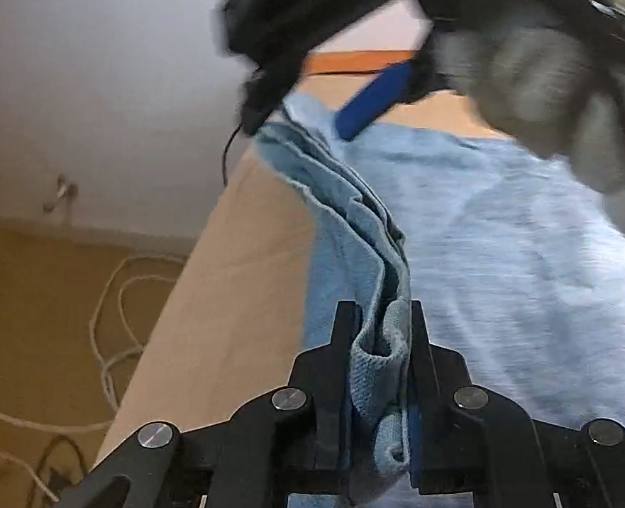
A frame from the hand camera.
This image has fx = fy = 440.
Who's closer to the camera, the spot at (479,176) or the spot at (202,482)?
The spot at (202,482)
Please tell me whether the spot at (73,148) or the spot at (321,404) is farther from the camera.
The spot at (73,148)
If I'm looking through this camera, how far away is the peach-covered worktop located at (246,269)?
0.236 m
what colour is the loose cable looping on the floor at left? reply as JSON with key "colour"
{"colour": "white"}
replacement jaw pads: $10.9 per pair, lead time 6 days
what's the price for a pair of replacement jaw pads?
$10.9 per pair
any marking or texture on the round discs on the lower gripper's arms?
They look like plain, shiny metal with no clear markings.
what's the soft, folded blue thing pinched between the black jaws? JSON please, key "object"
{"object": "piece of fabric"}
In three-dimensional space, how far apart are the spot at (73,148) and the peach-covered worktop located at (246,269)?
0.624 m
